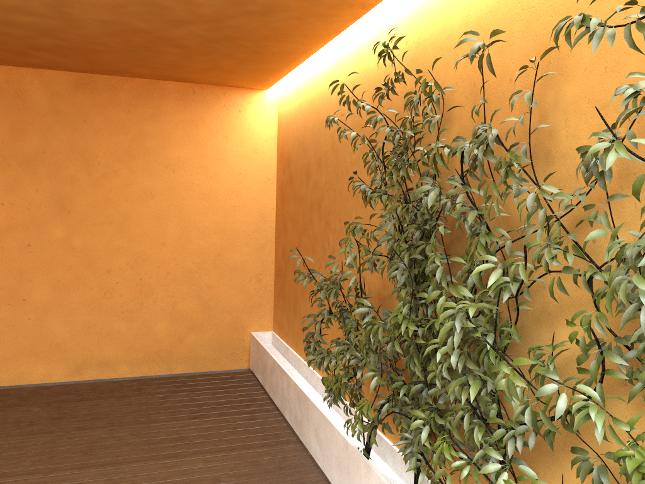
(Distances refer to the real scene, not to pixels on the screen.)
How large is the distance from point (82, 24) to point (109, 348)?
3.17 meters

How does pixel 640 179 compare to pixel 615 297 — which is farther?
pixel 615 297

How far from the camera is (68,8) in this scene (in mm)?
3504

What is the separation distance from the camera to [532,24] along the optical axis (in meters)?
2.20

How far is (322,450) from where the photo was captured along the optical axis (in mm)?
3805

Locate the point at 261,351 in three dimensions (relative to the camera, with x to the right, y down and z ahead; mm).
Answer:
(-606, 1096, 5568)

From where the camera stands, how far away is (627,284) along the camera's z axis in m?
1.43

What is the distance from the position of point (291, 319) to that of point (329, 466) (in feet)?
6.34

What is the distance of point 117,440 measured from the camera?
13.7ft

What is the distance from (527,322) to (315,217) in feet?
8.95

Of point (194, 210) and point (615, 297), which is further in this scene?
point (194, 210)

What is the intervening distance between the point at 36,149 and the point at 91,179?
551 millimetres

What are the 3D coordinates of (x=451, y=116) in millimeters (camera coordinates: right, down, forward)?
(636, -620, 2756)

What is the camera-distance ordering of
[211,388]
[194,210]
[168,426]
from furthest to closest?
[194,210] → [211,388] → [168,426]

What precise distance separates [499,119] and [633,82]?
68cm

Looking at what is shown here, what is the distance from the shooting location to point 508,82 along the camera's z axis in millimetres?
2340

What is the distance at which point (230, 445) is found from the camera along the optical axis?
163 inches

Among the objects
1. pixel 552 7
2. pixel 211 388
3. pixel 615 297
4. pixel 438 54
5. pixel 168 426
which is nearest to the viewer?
pixel 615 297

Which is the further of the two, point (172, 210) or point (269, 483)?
point (172, 210)

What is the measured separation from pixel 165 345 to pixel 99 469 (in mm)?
2111

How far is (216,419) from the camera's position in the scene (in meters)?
4.64

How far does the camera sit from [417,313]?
2485 millimetres

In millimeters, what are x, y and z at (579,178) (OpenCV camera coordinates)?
(906, -226, 1972)
